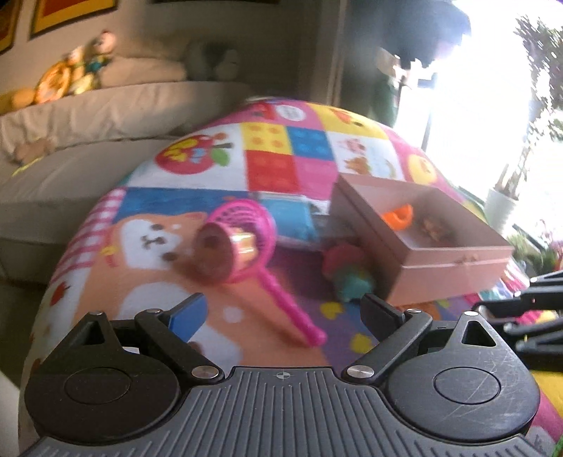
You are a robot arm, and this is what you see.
How much distance separates the camera from the spot at (314, 357)? Tell me briefly.
Answer:
Depth: 18.1 cm.
How much distance separates the camera from the spot at (141, 265)? Tell me briefly.
Answer:
Depth: 23.0 cm.
How much distance separates the camera from the spot at (484, 158)? Tell me briefly.
Answer:
Depth: 184.1 cm.
